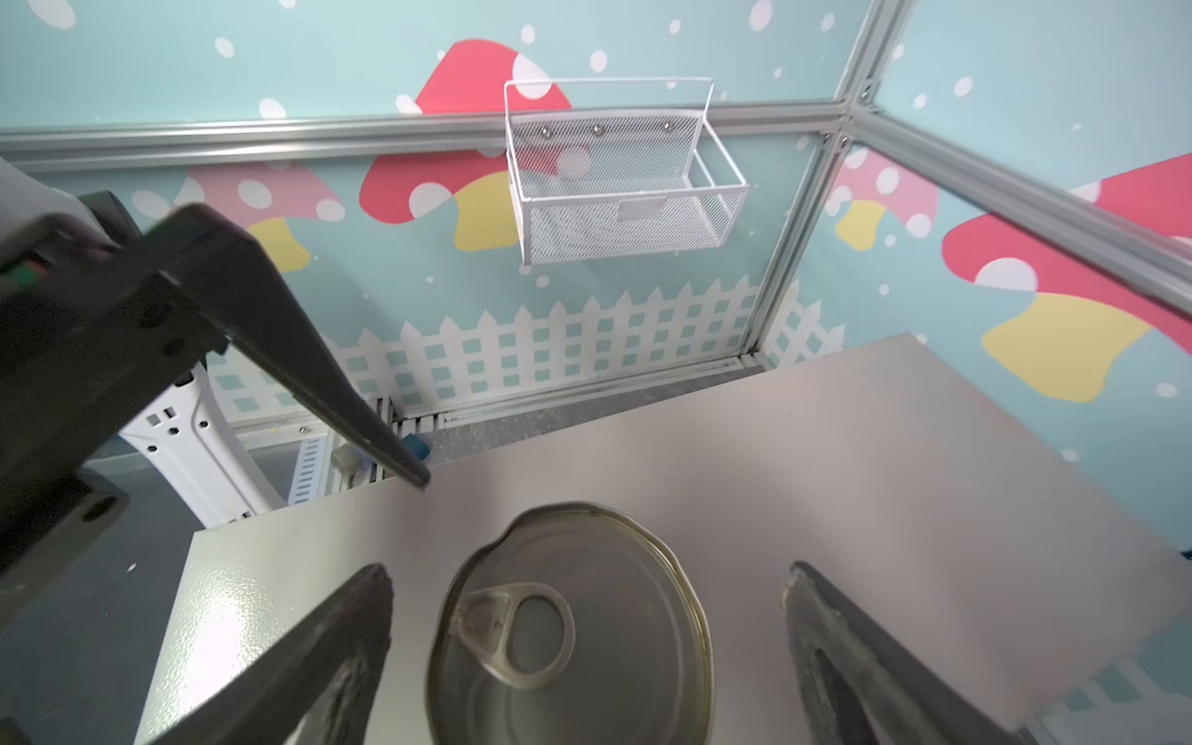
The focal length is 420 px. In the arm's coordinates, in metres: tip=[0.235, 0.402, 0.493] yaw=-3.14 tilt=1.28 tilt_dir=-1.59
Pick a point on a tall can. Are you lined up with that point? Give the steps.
Tall can: pixel (573, 640)
Spot straight below the gripper: (574, 630)
Offset right in the image ~ -0.001 m
Offset up in the image ~ -0.002 m
Image right, in the arm's axes = (cos(yaw), sin(yaw)) = (cos(-3.14), sin(-3.14)) = (-1.000, -0.002)
Image up, in the arm's axes = (-sin(yaw), cos(yaw)) = (0.002, -1.000)
Move = offset right * image right + offset up * image up = -0.001 * (-1.000, -0.002) + (-0.002) * (0.002, -1.000) = (0.001, 0.002) m
Target = tip + move = (0.235, 0.402) + (0.001, 0.002) = (0.236, 0.404) m
Length of the move = sqrt(0.001**2 + 0.002**2) = 0.002 m
Lined up (within 0.02 m)? 0.002 < 0.02, so yes
